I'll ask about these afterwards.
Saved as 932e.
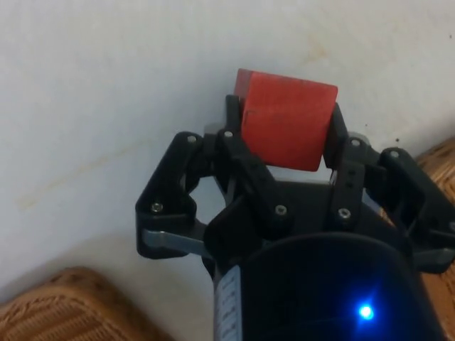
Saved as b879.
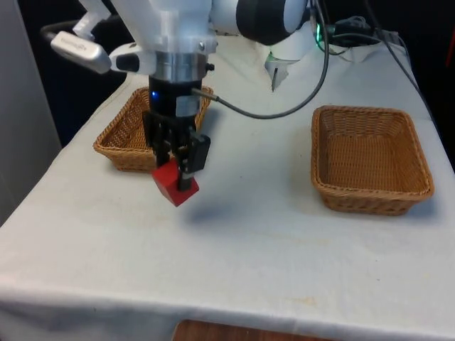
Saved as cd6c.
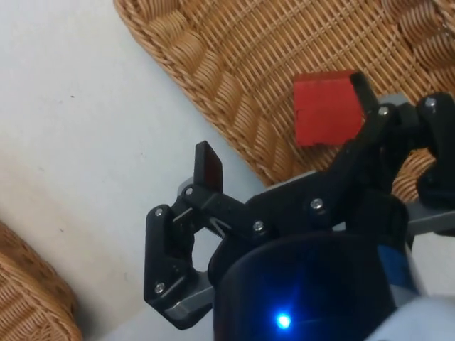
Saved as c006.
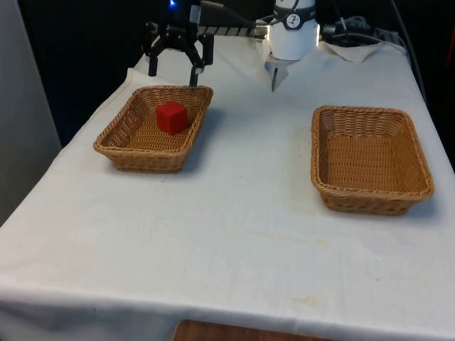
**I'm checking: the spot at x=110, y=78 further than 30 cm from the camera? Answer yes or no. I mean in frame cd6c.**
yes

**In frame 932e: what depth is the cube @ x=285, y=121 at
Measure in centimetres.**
20.3

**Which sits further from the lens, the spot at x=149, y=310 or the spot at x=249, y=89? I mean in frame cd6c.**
spot at x=149, y=310

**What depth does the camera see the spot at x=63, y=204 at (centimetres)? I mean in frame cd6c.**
44.4

